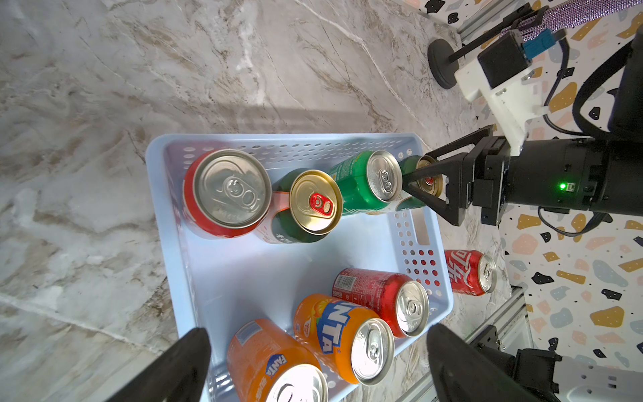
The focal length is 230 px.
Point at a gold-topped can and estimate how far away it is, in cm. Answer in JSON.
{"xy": [306, 205], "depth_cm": 19.2}
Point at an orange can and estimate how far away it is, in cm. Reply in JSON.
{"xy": [342, 331], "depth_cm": 20.8}
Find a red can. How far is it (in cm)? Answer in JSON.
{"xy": [472, 267], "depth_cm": 33.0}
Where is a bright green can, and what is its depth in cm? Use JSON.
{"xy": [367, 176], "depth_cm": 23.0}
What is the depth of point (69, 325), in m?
0.19
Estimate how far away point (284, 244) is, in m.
0.29
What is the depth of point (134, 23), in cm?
24.0
